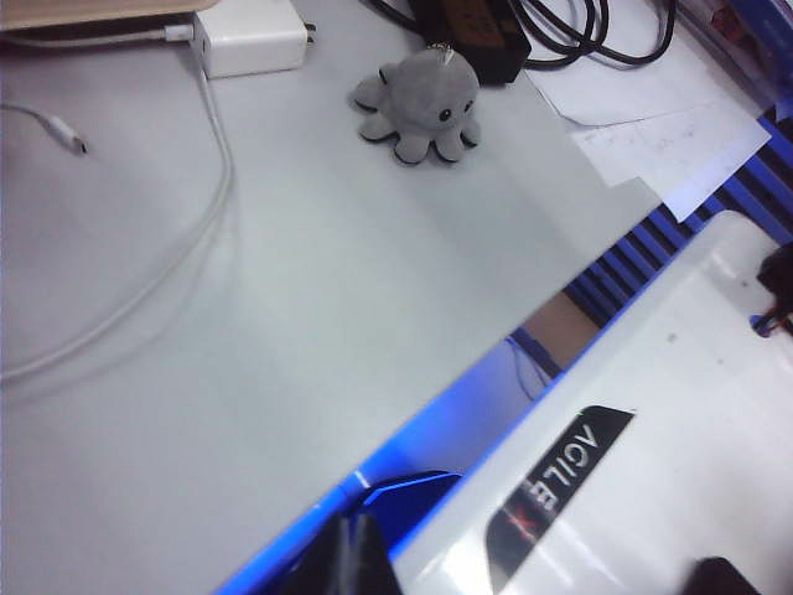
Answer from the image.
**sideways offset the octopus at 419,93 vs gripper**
14 millimetres right or so.

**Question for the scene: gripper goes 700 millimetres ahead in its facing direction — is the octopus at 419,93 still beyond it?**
No

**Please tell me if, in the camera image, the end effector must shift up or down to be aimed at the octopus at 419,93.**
Shift up.

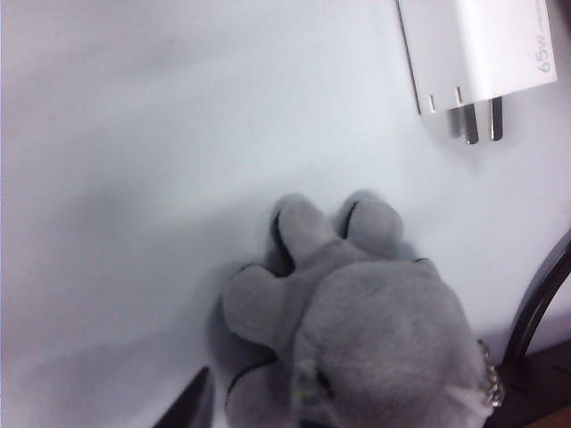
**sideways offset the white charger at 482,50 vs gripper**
70 millimetres right or so.

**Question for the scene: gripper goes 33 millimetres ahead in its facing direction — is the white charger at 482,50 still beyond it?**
Yes

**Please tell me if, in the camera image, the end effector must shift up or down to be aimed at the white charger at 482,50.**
Shift up.

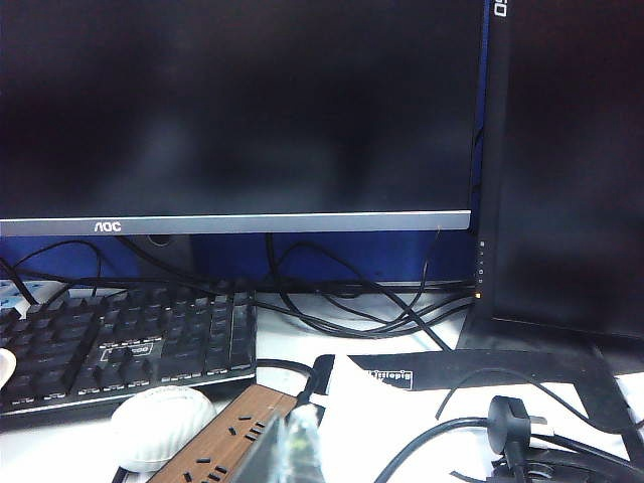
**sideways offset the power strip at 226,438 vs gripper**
60 millimetres left or so.

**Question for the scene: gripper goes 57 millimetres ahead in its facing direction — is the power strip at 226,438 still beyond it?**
Yes

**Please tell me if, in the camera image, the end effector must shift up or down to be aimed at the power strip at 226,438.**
Shift down.

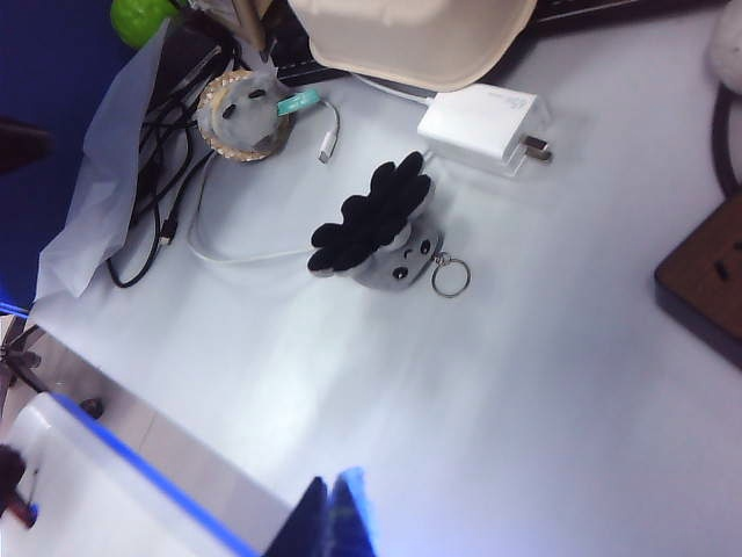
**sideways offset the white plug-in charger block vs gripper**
66 millimetres right or so.

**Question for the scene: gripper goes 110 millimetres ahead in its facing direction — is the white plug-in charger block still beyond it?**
Yes

